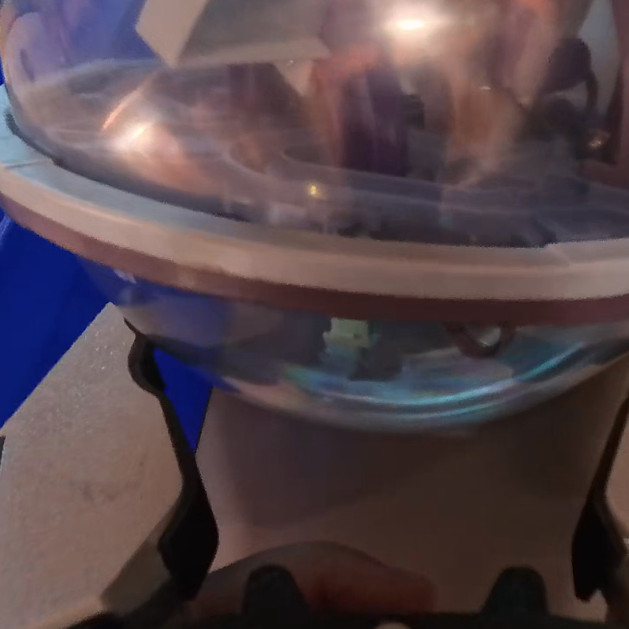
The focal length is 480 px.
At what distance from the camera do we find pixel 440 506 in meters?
0.150

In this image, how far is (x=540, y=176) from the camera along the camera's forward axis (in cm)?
5.5

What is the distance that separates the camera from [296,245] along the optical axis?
0.059 m

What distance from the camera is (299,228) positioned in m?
0.061

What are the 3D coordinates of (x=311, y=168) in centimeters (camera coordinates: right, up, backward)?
(0.0, 1.7, -5.8)

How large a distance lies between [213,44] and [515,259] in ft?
0.141

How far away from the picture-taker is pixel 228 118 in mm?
60

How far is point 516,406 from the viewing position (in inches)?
3.28

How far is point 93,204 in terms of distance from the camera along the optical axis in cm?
6.3

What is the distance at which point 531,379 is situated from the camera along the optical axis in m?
0.073

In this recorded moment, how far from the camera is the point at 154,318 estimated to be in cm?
7.9

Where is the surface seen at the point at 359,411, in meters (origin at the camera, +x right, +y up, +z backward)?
(0.009, -0.017, -0.083)

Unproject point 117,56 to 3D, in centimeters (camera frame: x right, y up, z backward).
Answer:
(-2.3, 3.2, -6.5)
